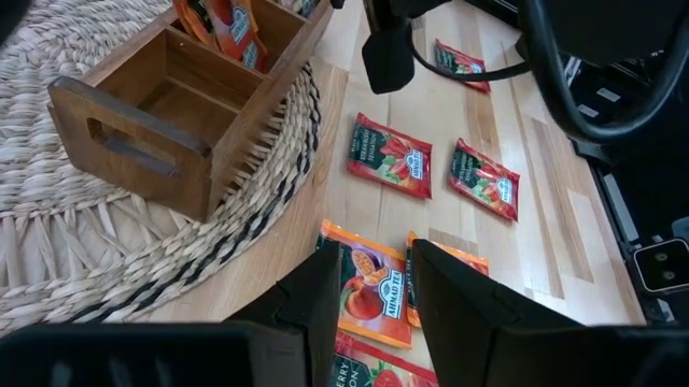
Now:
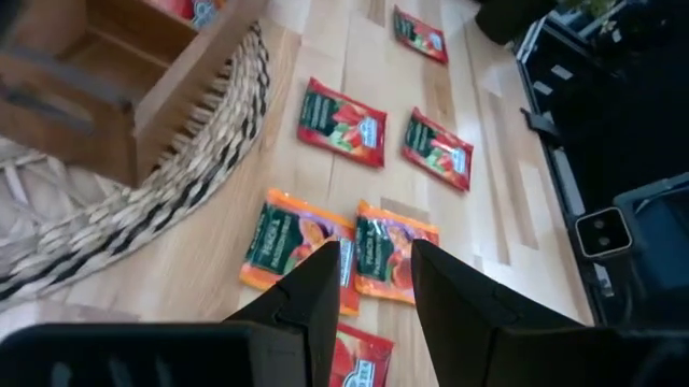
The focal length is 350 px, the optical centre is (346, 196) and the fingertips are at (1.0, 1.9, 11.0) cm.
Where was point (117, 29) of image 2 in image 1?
[191, 78]
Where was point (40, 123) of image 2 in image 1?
[130, 165]
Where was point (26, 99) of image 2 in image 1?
[120, 146]
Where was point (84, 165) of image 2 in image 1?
[161, 201]
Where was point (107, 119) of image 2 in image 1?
[189, 163]
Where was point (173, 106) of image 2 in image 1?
[240, 147]
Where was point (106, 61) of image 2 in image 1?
[179, 106]
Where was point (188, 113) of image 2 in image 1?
[249, 151]
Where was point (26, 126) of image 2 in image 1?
[117, 168]
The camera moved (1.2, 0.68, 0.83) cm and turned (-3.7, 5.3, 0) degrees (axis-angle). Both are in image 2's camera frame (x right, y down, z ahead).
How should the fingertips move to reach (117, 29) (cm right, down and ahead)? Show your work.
Match in image 1: (191, 78)
Lens distortion: small
Without the rotation = (191, 78) rotated by (3.7, -5.3, 0) degrees = (146, 46)
Parallax in x = 146 - 117 = 29 px
Pixels from centre = 146 - 346 = -200 px
Depth = (focal length · move right - pixels from centre · move ahead) / parallax = (350 · 1.2 - (-200) · 0.83) / 29 = (420 - (-166)) / 29 = 586 / 29 = 20.2 cm
Right of the camera ≈ -13.4 cm
Down from the camera ≈ -9.8 cm
Offset = (right, down, depth) - fingertips = (-13.4, -9.8, 20.2) - (1.0, 1.9, 11.0) = (-14.4, -11.7, 9.2) cm
If I closed now, would that point be between the fingertips? no
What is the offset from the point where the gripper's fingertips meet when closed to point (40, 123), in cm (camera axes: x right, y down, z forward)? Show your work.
Match in image 1: (130, 165)
Lens distortion: small
Without the rotation = (130, 165) rotated by (3.7, -5.3, 0) degrees = (80, 139)
Parallax in x = 80 - 40 = 40 px
Pixels from centre = 80 - 346 = -266 px
Depth = (focal length · move right - pixels from centre · move ahead) / parallax = (350 · 1.2 - (-266) · 0.83) / 40 = (420 - (-220.78)) / 40 = 640.78 / 40 = 16.0 cm
Right of the camera ≈ -14.2 cm
Down from the camera ≈ -3.4 cm
Offset = (right, down, depth) - fingertips = (-14.2, -3.4, 16.0) - (1.0, 1.9, 11.0) = (-15.2, -5.3, 5.0) cm
If I closed now, would that point be between the fingertips? no
